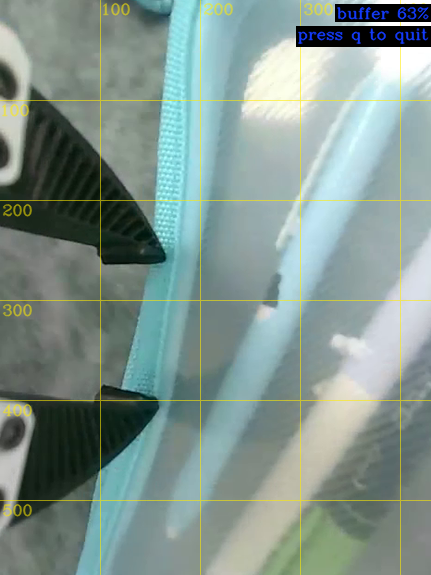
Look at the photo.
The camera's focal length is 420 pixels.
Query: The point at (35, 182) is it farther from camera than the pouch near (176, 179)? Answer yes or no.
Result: no
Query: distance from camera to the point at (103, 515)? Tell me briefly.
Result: Roughly 14.1 cm from the viewpoint.
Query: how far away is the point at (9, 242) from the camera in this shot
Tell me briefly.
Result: Roughly 15.5 cm.
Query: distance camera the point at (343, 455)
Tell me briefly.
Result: I'd estimate 11.6 cm.
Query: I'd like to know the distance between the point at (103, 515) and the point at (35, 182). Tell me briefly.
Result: Approximately 11.5 cm.
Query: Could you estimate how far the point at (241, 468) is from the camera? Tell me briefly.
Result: The depth is 12.7 cm.
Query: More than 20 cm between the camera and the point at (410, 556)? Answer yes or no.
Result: no
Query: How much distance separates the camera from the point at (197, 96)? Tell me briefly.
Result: That's 12.8 cm.
